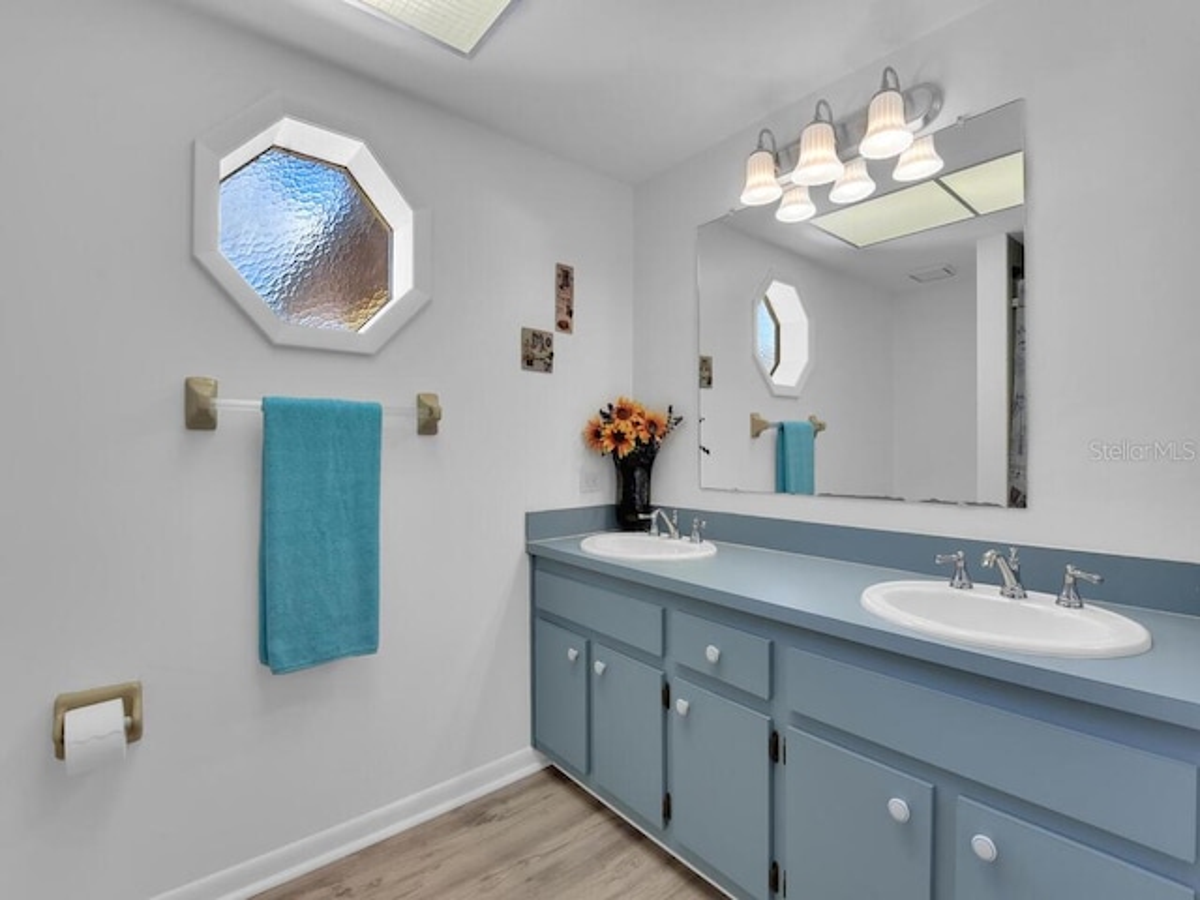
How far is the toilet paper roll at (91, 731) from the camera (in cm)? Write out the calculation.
Edge pixels: (121, 698), (68, 772)
Real size ≈ 20.2 cm
Size in the image = sqrt((121 - 68)^2 + (772 - 698)^2) = 91 px
Focal length ≈ 580 px
Depth = focal length * real size / size in the image = 580 * 20.2 / 91 = 128.7 cm
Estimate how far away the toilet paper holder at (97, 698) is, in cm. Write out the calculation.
Edge pixels: (51, 728), (143, 713)
Real size ≈ 22.3 cm
Size in the image = sqrt((143 - 51)^2 + (728 - 713)^2) = 93 px
Depth = focal length * real size / size in the image = 580 * 22.3 / 93 = 139.1 cm
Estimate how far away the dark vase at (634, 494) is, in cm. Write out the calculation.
Edge pixels: (634, 450), (634, 531)
Real size ≈ 33.4 cm
Size in the image = 531 - 450 = 81 px
Depth = focal length * real size / size in the image = 580 * 33.4 / 81 = 239.2 cm
